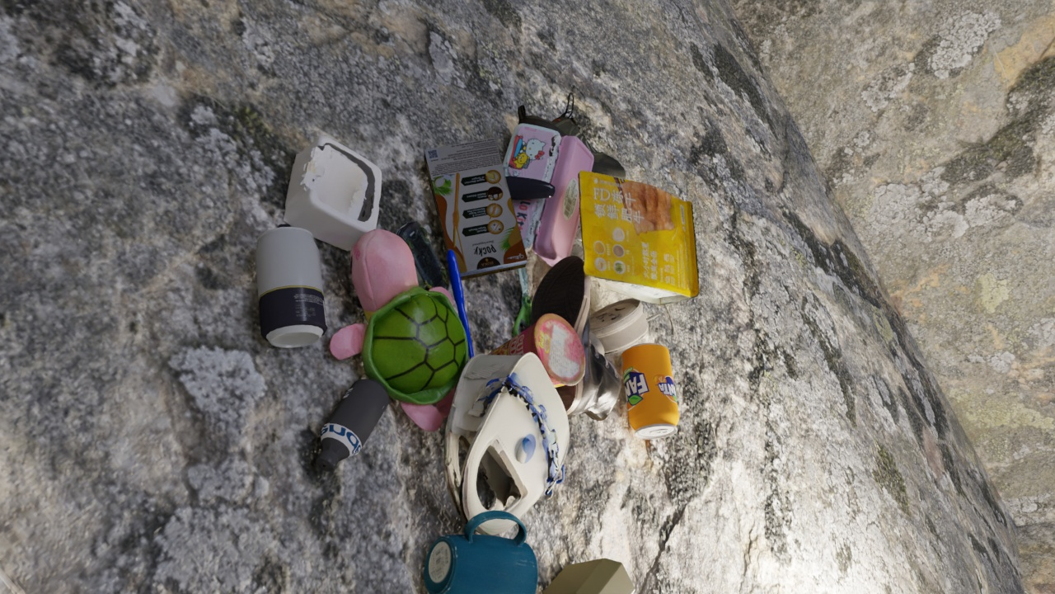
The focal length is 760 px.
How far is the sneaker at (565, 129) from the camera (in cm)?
128.6
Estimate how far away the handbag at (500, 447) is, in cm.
88.4
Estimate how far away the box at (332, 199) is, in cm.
87.8
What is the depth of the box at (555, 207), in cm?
113.7
